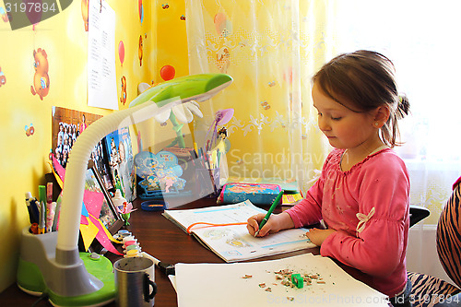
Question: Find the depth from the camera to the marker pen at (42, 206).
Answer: Maybe 35.5 inches.

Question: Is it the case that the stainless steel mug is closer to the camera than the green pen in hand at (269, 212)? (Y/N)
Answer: Y

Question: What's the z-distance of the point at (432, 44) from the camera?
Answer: Around 80.3 inches.

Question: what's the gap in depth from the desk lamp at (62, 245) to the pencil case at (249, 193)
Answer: The pencil case at (249, 193) is farther by 29.5 inches.

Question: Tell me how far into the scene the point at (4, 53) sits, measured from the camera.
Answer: It's 35.3 inches away.

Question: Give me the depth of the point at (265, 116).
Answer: Somewhere near 80.0 inches.

